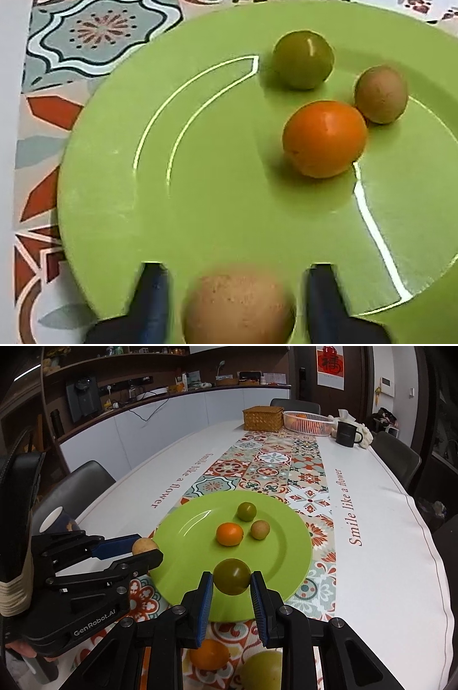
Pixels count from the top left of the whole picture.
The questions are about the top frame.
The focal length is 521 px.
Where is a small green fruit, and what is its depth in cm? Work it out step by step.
Pixel: (303, 57)
Opposite edges: (270, 61), (334, 61)
Span in the image = 334 - 270 = 64 px
Physical span ≈ 3.0 cm
Depth = focal length · physical span / span in the image = 521 · 3.0 / 64 = 24.4 cm
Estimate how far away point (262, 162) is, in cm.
22.5
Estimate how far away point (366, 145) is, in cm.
23.1
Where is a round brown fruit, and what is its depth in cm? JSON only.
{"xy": [239, 320], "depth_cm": 10.5}
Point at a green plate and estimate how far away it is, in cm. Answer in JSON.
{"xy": [159, 182], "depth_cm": 21.5}
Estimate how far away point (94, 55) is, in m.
0.288
